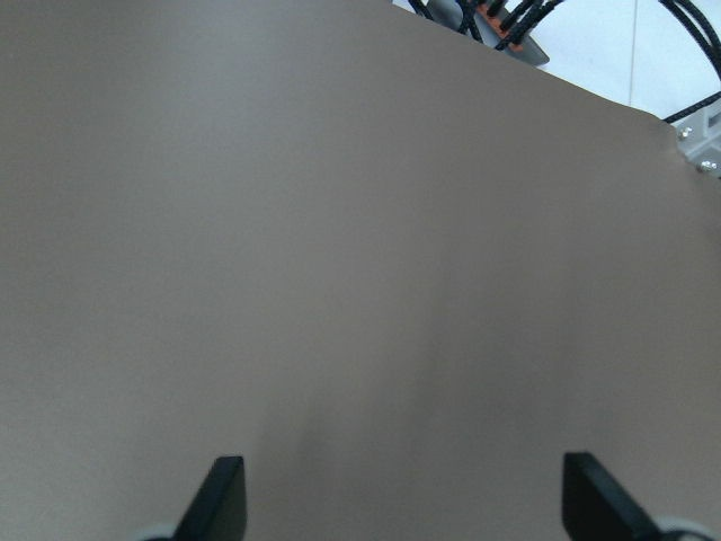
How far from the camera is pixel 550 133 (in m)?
0.309

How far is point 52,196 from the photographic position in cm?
21.7

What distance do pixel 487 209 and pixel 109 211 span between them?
182 mm

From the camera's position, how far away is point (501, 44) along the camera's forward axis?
380 mm

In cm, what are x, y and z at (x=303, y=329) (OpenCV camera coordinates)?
(-2.5, 2.4, 22.6)

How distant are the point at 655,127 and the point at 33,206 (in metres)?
0.349

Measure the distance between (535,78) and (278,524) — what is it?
28.2 cm

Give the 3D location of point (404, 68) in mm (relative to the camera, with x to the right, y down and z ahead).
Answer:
(25, -115, 295)

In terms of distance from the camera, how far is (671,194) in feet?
1.050

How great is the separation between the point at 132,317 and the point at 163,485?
65 millimetres

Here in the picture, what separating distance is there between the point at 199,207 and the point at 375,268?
0.277 feet

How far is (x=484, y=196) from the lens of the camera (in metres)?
0.281

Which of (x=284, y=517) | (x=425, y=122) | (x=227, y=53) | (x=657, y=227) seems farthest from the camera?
(x=657, y=227)

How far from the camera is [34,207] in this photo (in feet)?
0.698

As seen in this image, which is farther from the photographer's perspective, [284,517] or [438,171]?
[438,171]

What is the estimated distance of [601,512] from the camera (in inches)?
4.63

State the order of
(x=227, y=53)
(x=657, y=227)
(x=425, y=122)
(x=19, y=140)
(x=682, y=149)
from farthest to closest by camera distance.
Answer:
(x=682, y=149), (x=657, y=227), (x=425, y=122), (x=227, y=53), (x=19, y=140)

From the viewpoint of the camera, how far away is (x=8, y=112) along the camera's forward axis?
223 mm

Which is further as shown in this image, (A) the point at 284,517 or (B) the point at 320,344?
(B) the point at 320,344

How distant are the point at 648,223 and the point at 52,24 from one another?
330mm

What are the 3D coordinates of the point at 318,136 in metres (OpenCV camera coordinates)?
(-0.022, -0.069, 0.264)

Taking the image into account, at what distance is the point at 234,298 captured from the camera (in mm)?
223
